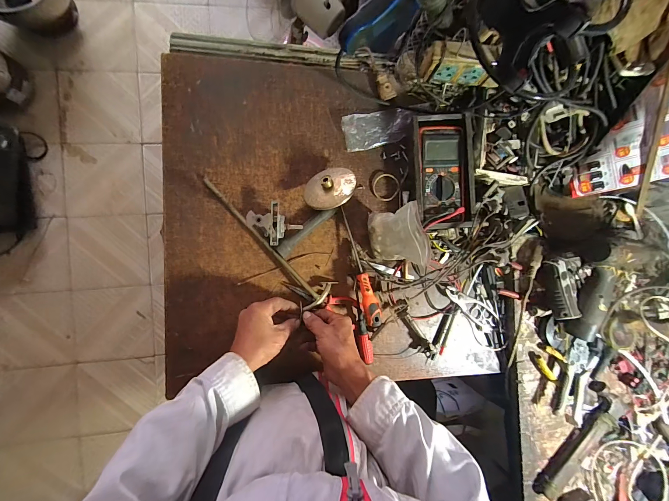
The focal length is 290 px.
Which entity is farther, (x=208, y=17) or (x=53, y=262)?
(x=208, y=17)

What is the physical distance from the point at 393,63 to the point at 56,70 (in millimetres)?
1365

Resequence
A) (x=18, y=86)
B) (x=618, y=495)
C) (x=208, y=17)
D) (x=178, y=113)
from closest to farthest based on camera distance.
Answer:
(x=178, y=113), (x=618, y=495), (x=18, y=86), (x=208, y=17)

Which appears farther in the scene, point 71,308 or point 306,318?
point 71,308

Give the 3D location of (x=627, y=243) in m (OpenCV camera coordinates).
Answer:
(0.508, -0.012, 0.509)

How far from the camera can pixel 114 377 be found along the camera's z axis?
1203 millimetres

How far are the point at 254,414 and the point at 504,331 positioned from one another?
19.69 inches

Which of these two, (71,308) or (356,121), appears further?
(71,308)

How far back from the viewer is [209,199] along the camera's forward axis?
50.7 centimetres

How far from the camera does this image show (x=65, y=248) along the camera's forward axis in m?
1.148

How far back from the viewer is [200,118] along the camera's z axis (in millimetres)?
498

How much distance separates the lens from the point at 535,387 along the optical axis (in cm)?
59.5

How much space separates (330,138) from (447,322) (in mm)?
424

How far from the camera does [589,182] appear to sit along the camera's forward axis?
21.56 inches

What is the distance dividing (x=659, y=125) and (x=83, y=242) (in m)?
1.692

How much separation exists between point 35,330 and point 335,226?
4.380 ft

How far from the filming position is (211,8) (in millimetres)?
1251

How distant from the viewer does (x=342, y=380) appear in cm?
42.8

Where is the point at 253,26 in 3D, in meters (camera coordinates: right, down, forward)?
(-0.263, -0.726, 0.949)

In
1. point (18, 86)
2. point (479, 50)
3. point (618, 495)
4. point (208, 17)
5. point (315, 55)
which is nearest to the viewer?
point (479, 50)

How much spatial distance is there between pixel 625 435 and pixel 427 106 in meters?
0.788

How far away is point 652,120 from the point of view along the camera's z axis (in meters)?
0.495

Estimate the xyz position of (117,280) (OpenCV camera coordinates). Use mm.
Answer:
(-887, 123, 1201)
